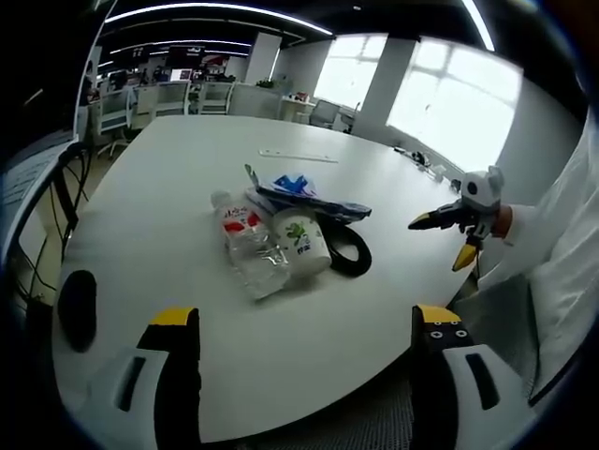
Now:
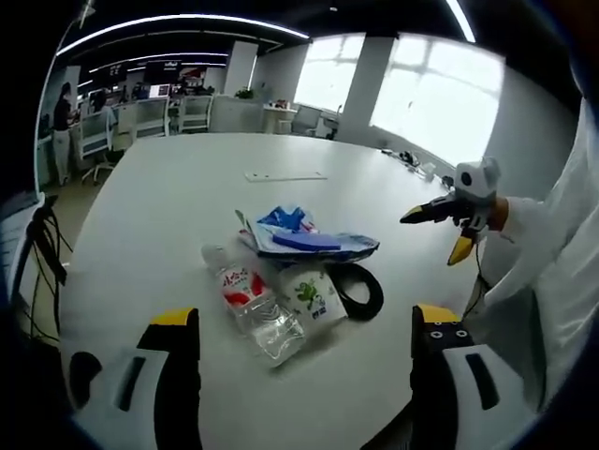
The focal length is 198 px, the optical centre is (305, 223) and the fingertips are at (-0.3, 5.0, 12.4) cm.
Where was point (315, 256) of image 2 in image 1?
[307, 202]
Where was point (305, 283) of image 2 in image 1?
[295, 224]
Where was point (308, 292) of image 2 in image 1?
[297, 231]
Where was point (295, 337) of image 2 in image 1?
[280, 273]
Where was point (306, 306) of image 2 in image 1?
[293, 242]
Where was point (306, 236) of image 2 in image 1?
[304, 195]
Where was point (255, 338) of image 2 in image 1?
[246, 271]
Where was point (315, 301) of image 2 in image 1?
[302, 239]
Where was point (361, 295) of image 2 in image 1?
[350, 254]
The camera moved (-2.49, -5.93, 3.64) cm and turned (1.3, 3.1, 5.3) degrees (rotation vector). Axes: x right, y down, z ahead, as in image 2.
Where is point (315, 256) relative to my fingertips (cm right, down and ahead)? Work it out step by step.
Match in image 1: (307, 202)
Lens distortion: small
With the camera's turn undone = (307, 202) rotated by (-1.3, -3.1, -5.3) degrees = (295, 207)
Disparity in y = 207 - 256 = -49 px
Pixels from centre = 207 - 223 = -16 px
Depth = (focal length · move down - pixels from centre · move ahead) / disparity = (198 · (-5.93) - (-16) · 3.64) / (-49) = (-1174.14 - (-58.24)) / (-49) = -1115.9 / (-49) = 22.8 cm
Right of the camera = (x - centre x) · depth / focal length = (315 - 305) · 22.8 / 198 = 1.2 cm
Down from the camera = (y - centre y) · depth / focal length = (256 - 223) · 22.8 / 198 = 3.8 cm
Offset = (right, down, depth) - fingertips = (1.2, 3.8, 22.8) - (-0.3, 5.0, 12.4) = (1.5, -1.2, 10.4) cm
Between the fingers? no
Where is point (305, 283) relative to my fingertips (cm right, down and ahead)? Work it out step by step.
Match in image 1: (295, 224)
Lens distortion: small
With the camera's turn undone = (295, 224) rotated by (-1.3, -3.1, -5.3) degrees = (285, 230)
Disparity in y = 230 - 283 = -53 px
Pixels from centre = 230 - 223 = 7 px
Depth = (focal length · move down - pixels from centre · move ahead) / disparity = (198 · (-5.93) - 7 · 3.64) / (-53) = (-1174.14 - 25.48) / (-53) = -1199.62 / (-53) = 22.6 cm
Right of the camera ≈ 0.0 cm
Down from the camera ≈ 7.1 cm
Offset = (right, down, depth) - fingertips = (0.0, 7.1, 22.6) - (-0.3, 5.0, 12.4) = (0.3, 2.1, 10.2) cm
Between the fingers? no
